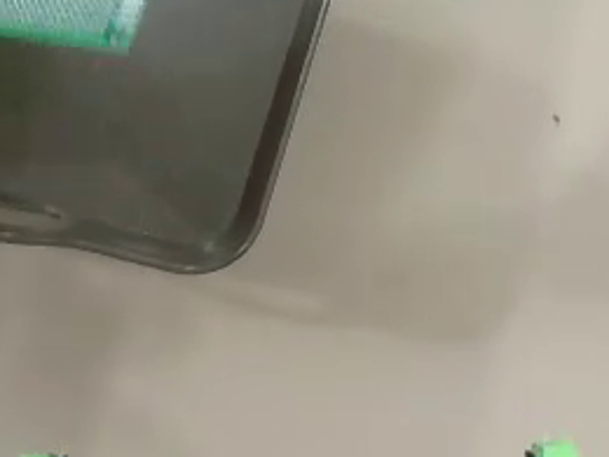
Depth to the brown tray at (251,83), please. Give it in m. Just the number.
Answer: 0.426
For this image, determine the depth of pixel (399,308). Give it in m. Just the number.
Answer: 0.553
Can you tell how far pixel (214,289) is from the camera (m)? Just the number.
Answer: 0.562
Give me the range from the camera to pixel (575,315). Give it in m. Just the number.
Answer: 0.548
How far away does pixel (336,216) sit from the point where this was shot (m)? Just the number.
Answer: 0.577
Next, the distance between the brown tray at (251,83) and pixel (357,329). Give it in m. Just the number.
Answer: 0.196
